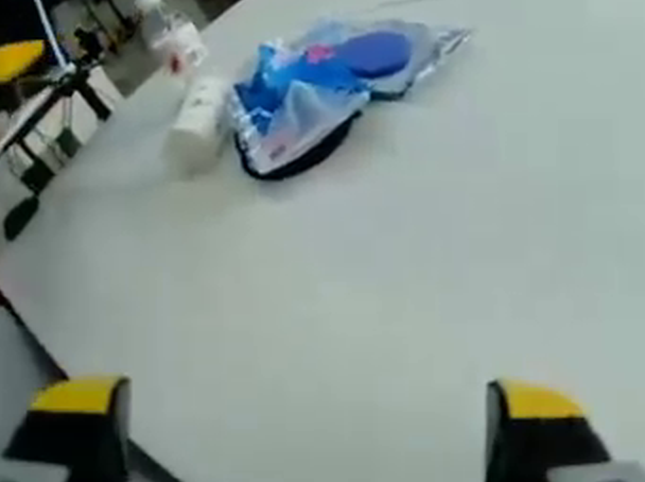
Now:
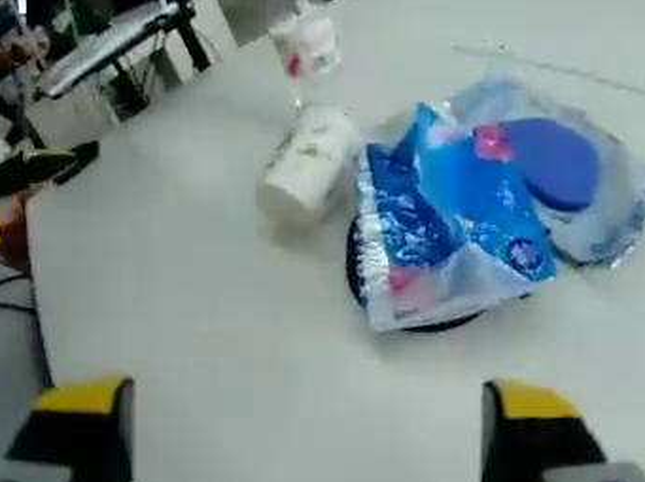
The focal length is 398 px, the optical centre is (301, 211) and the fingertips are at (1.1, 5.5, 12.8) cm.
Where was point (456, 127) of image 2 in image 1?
[291, 53]
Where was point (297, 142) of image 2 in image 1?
[187, 100]
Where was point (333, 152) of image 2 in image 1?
[213, 99]
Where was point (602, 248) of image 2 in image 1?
[410, 79]
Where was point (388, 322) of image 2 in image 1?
[268, 164]
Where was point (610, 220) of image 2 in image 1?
[416, 63]
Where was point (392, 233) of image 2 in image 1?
[260, 121]
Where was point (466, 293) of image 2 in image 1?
[312, 128]
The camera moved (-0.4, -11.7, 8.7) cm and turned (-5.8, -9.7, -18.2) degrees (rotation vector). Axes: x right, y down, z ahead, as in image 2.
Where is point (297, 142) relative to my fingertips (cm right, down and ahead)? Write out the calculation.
Match in image 1: (187, 100)
Lens distortion: too large to triangulate
Estimated depth ≈ 28.0 cm
Right of the camera = (x - centre x) × depth / focal length = (297 - 301) × 28.0 / 398 = -0.3 cm
Down from the camera = (y - centre y) × depth / focal length = (142 - 211) × 28.0 / 398 = -4.9 cm
From the fingertips = (right, down, depth) - fingertips = (-0.3, -4.9, 28.0) - (1.1, 5.5, 12.8) = (-1.4, -10.4, 15.2) cm
Between the fingers? no
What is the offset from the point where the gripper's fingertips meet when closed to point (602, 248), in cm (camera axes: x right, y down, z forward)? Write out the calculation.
Match in image 1: (410, 79)
Lens distortion: too large to triangulate
Estimated depth ≈ 18.4 cm
Right of the camera ≈ 17.7 cm
Down from the camera ≈ 2.2 cm
From the fingertips = (right, down, depth) - fingertips = (17.7, 2.2, 18.4) - (1.1, 5.5, 12.8) = (16.6, -3.3, 5.6) cm
Between the fingers? no
